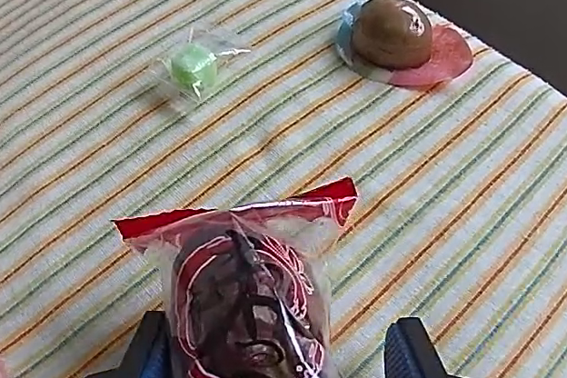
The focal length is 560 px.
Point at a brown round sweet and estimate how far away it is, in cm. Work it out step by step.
Pixel: (391, 29)
Edge pixels: (356, 17), (432, 50)
Apparent size = sqrt((432 - 356)^2 + (50 - 17)^2) = 83 px
Physical size: about 2.9 cm
Depth = focal length * physical size / apparent size = 560 * 2.9 / 83 = 19.6 cm
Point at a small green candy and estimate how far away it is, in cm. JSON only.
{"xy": [193, 65], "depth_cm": 17.8}
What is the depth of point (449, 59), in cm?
18.4
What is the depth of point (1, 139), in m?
0.18
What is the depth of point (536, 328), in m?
0.13
